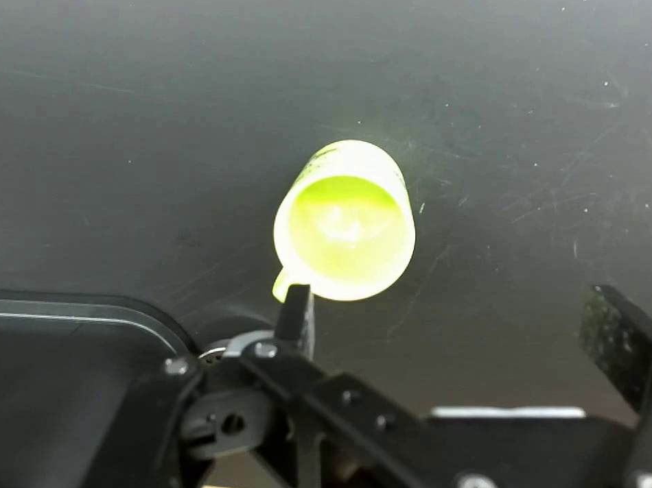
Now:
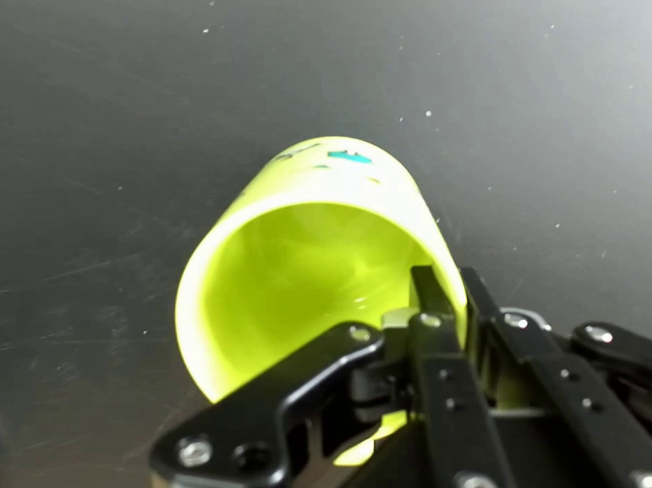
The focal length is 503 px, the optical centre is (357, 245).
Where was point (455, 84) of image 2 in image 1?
out of view
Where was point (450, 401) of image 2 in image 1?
on the gripper
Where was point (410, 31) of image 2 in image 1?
out of view
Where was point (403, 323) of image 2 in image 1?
moved
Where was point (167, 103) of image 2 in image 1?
[384, 48]
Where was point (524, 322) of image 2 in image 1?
on the gripper
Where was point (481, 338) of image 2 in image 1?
on the gripper
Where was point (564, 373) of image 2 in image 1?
on the gripper
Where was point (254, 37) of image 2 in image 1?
out of view
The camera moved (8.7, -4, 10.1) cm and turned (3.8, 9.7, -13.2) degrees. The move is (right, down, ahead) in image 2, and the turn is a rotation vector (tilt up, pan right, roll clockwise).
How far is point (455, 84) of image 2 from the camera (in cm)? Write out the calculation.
In image 1: out of view, so can't triangulate
Depth by eye ≈ 26.7 cm
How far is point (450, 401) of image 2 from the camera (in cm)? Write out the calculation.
In image 1: it moves with the camera, so can't triangulate
Depth by eye ≈ 9.0 cm
